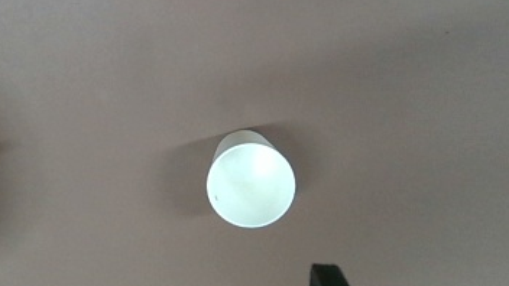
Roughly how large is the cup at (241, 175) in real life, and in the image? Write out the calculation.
Real size ≈ 8.1 cm
Endpoints: (216, 150), (281, 215)
Size in the image = √((281 - 216)² + (215 - 150)²) = 92 px
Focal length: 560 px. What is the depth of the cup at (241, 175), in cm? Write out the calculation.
Distance from the camera = focal length × real size / size in the image = 560 × 8.1 / 92 = 49.3 cm
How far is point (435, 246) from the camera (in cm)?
58.2
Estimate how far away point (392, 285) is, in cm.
59.0
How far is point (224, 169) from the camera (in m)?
0.494
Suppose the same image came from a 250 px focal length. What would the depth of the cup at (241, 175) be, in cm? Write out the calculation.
Distance from the camera = focal length × real size / size in the image = 250 × 8.1 / 92 = 22.0 cm
